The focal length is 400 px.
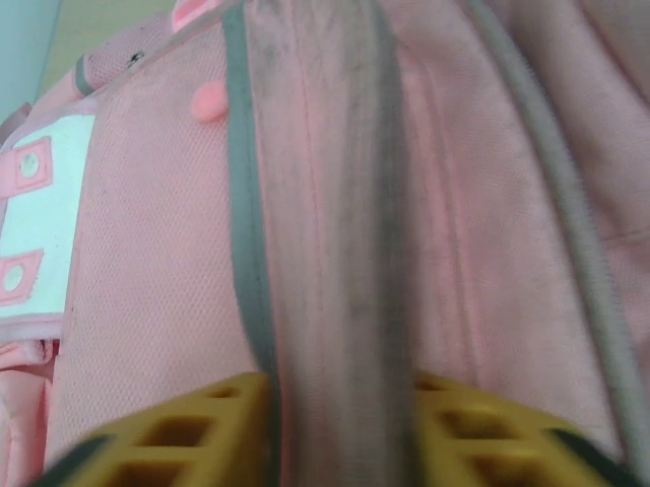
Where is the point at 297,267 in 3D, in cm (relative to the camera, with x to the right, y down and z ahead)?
(-0.5, 0.5, 9.0)

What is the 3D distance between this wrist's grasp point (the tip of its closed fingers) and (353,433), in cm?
2.5

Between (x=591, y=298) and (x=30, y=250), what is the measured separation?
0.202m

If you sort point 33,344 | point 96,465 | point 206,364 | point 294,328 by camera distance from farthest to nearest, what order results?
point 33,344
point 206,364
point 294,328
point 96,465

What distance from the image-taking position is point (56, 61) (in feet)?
1.329

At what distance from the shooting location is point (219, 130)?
132 mm

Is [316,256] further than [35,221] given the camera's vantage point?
No

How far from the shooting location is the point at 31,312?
0.157 meters

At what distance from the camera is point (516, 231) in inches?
3.94

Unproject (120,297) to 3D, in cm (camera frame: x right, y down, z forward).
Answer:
(-6.5, 1.8, 12.8)

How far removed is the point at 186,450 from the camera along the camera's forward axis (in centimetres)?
6.0

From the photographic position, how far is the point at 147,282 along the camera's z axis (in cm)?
12.6

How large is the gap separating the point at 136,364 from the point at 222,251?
42 mm

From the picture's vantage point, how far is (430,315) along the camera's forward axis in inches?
3.80

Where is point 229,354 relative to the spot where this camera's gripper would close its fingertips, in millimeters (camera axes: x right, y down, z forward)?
(-27, -5, 14)

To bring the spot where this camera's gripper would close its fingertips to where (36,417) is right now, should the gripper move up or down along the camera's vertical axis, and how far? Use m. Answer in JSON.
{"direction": "down", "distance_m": 0.034}

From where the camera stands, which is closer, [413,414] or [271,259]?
[413,414]

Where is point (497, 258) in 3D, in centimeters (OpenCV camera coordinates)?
(4.5, 0.4, 10.1)

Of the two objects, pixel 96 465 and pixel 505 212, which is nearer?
pixel 96 465

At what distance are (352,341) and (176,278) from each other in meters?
0.069

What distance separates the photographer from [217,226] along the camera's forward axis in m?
0.121

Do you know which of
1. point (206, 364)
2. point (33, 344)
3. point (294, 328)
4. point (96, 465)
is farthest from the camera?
point (33, 344)

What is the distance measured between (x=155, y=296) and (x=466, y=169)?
0.099 m

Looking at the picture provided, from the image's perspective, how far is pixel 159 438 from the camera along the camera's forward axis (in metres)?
0.065

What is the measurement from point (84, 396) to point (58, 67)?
409 millimetres

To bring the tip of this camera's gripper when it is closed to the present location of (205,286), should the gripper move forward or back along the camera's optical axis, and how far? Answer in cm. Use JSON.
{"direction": "forward", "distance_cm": 2.3}
